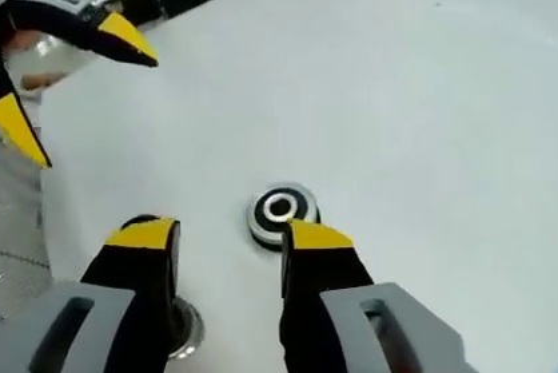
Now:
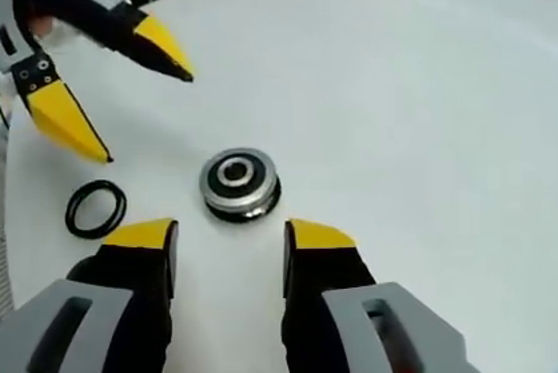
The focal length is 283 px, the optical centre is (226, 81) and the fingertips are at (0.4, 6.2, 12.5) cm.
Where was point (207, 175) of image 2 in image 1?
[254, 209]
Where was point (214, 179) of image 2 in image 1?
[260, 213]
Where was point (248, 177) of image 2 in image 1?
[291, 210]
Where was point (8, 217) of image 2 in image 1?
[49, 243]
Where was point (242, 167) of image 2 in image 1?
[285, 202]
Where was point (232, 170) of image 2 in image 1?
[277, 206]
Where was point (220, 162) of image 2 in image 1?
[266, 197]
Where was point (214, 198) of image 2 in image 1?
[259, 230]
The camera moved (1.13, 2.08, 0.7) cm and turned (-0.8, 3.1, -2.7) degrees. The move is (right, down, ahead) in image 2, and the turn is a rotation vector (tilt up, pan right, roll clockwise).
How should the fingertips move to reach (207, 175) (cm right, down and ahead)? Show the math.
Match in image 1: (254, 209)
Lens distortion: too large to triangulate
Estimated depth ~ 14.8 cm
Right of the camera ~ -1.0 cm
Down from the camera ~ 5.1 cm
Offset = (right, down, depth) - fingertips = (-1.0, 5.1, 14.8) - (0.4, 6.2, 12.5) = (-1.4, -1.1, 2.3) cm
Between the fingers? no
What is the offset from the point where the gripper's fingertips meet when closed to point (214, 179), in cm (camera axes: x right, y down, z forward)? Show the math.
Match in image 1: (260, 213)
Lens distortion: too large to triangulate
Estimated depth ~ 14.5 cm
Right of the camera ~ -0.7 cm
Down from the camera ~ 5.2 cm
Offset = (right, down, depth) - fingertips = (-0.7, 5.2, 14.5) - (0.4, 6.2, 12.5) = (-1.1, -1.0, 2.0) cm
Between the fingers? no
